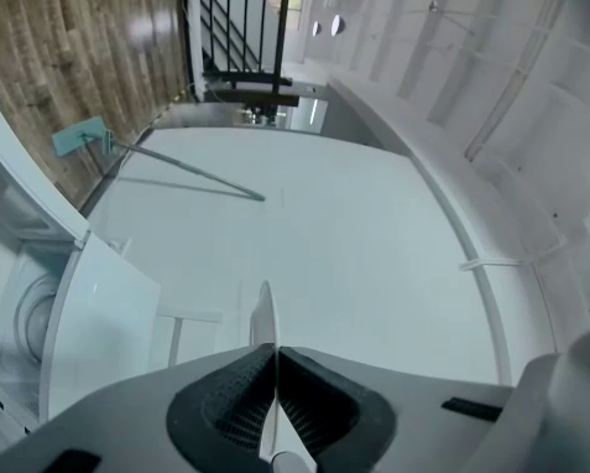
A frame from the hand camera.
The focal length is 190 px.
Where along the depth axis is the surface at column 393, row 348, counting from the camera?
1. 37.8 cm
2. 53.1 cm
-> 2
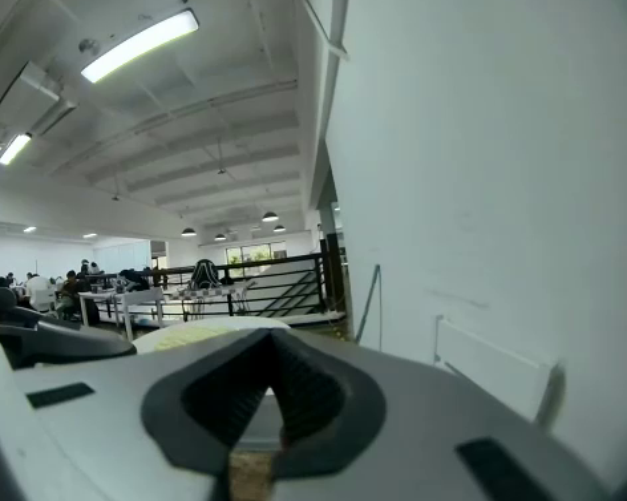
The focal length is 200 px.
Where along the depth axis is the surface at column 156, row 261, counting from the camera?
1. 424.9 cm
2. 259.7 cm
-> 1
